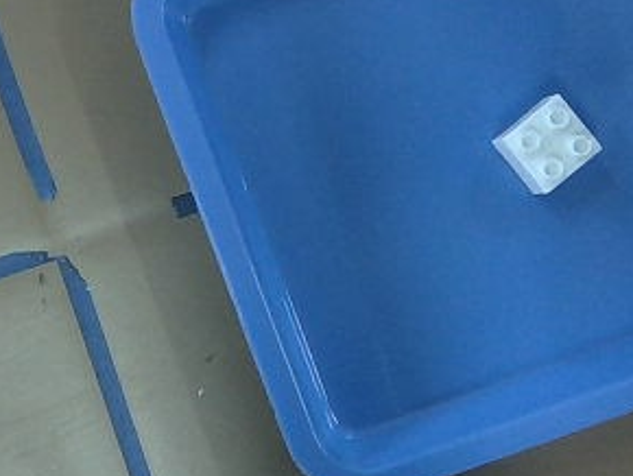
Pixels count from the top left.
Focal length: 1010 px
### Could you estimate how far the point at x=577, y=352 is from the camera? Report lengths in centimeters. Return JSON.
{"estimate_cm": 49.6}

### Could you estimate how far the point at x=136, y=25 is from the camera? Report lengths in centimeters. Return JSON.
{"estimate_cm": 44.2}

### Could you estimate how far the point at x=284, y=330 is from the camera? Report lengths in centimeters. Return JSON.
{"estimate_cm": 47.3}

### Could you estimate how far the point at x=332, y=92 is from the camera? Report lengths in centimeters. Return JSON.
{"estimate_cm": 48.1}

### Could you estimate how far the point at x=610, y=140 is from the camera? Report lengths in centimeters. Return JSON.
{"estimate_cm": 49.3}

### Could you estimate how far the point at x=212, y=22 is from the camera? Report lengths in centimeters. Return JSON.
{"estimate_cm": 47.4}

